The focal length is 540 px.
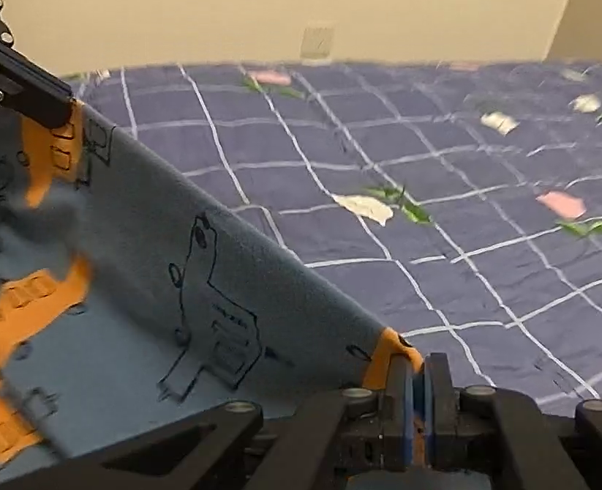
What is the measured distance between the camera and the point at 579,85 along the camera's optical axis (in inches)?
31.77

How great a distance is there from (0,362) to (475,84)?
0.653m

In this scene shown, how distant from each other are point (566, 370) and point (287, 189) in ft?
0.800

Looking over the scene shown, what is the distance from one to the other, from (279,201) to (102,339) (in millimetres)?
190

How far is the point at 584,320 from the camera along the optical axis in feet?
1.158

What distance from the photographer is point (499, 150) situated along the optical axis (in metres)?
0.541

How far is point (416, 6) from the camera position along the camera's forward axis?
146.2 centimetres

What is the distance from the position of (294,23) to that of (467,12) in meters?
0.579

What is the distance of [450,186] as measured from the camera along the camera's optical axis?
463 millimetres

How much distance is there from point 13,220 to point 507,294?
0.328 meters

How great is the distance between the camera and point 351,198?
1.398ft

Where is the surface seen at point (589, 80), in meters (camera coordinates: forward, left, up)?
(0.839, -0.503, 0.299)

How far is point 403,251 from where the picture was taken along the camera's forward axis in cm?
38.1

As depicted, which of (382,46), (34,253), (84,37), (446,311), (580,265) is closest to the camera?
(34,253)

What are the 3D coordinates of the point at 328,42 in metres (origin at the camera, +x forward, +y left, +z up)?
(1.436, -0.061, 0.558)

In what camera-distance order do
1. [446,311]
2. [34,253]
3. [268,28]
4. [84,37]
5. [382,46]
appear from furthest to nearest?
1. [382,46]
2. [268,28]
3. [84,37]
4. [446,311]
5. [34,253]

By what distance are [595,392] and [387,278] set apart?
0.157 metres

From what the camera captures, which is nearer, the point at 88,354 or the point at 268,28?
the point at 88,354

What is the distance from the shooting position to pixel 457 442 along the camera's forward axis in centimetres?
9.0

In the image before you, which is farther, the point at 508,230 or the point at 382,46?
the point at 382,46

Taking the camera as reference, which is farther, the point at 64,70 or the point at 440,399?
the point at 64,70

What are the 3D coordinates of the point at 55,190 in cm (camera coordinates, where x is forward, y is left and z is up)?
(27.2, 13.4, 2.8)

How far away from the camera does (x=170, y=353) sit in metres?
0.237
